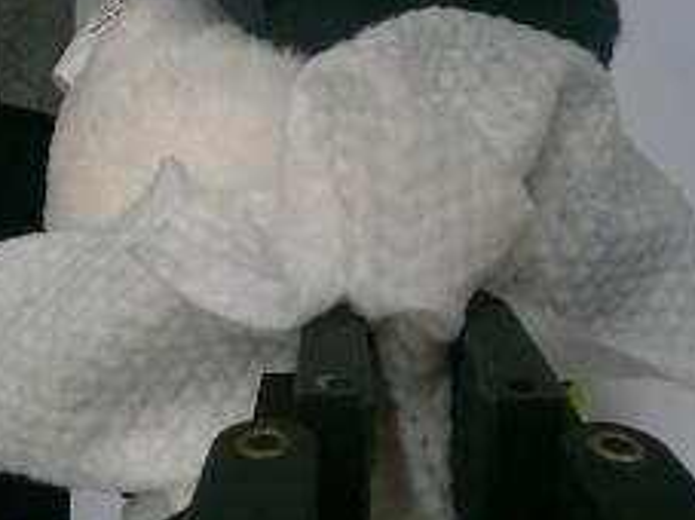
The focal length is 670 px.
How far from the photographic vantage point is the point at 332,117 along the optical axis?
0.092 m

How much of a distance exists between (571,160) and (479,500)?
0.051 m

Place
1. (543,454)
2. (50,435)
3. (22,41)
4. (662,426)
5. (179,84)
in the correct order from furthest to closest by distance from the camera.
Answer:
1. (22,41)
2. (662,426)
3. (179,84)
4. (50,435)
5. (543,454)

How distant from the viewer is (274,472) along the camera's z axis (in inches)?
2.49

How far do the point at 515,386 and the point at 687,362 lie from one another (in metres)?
0.046

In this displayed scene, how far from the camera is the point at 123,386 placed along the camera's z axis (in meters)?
0.094

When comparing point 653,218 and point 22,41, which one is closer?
point 653,218

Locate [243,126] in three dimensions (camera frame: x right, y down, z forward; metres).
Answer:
(-0.016, -0.021, 0.106)

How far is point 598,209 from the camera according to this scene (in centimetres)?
10.1

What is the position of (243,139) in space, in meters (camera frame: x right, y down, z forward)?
(-0.016, -0.019, 0.106)

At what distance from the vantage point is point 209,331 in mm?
95

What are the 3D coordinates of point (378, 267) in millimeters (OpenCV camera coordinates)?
(4, 1, 89)

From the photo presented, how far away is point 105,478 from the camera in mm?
101

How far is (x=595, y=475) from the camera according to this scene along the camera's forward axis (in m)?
0.063

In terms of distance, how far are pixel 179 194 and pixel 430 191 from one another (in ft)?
0.124

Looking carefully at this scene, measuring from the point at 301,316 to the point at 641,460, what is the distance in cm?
4.6

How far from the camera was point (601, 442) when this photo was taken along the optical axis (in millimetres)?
69

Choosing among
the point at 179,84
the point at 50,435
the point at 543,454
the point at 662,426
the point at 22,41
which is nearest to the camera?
the point at 543,454

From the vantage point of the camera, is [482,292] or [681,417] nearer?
[482,292]

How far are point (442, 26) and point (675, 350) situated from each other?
62mm

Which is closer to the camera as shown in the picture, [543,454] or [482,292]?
[543,454]

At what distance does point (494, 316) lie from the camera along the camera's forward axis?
92 millimetres

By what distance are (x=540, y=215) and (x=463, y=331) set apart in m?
0.022
